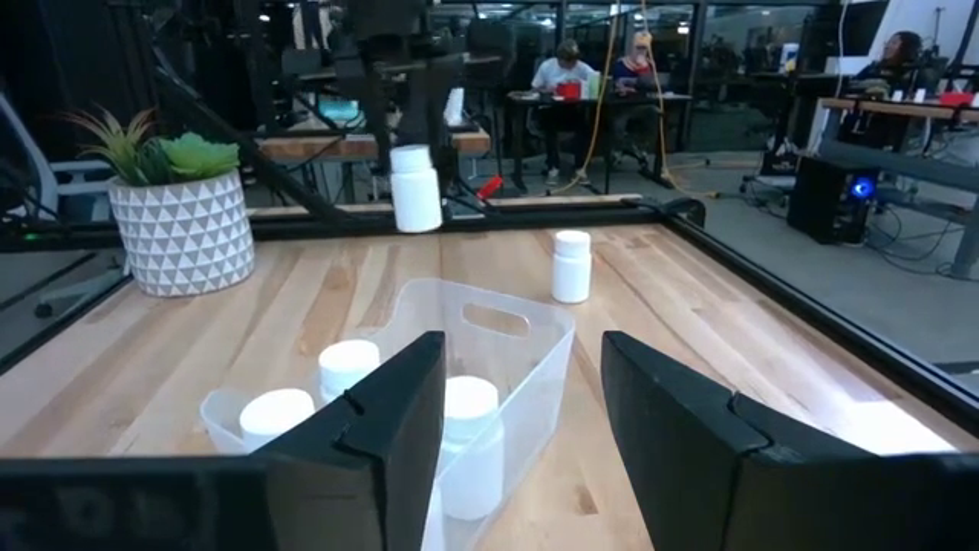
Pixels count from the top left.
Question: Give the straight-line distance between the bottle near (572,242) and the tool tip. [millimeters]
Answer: 411 millimeters

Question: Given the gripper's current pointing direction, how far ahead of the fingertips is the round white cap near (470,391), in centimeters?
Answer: 13.3 centimeters

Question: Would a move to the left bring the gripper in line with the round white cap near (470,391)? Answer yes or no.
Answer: Yes

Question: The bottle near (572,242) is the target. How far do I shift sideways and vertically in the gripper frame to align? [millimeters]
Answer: 76 millimeters right, 91 millimeters down

